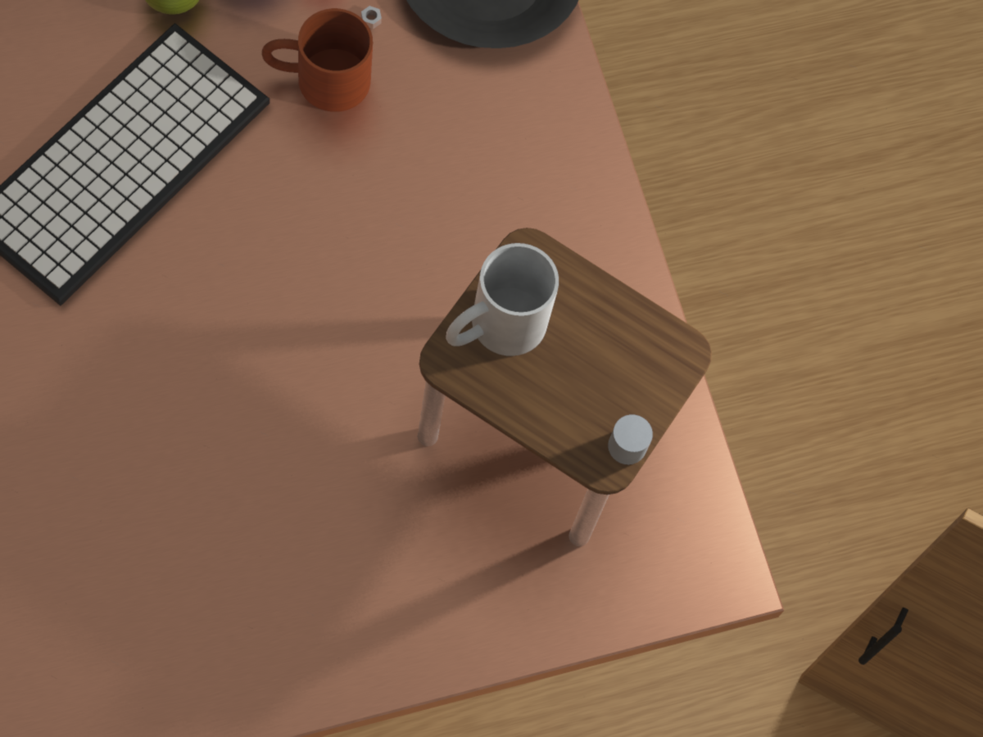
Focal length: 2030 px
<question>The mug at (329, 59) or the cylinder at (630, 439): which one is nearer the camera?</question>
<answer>The cylinder.</answer>
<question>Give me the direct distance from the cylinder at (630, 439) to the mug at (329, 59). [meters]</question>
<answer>About 0.59 m.</answer>
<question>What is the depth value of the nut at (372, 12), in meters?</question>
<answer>About 2.11 m.</answer>
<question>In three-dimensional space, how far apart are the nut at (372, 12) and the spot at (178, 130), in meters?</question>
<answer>About 0.24 m.</answer>
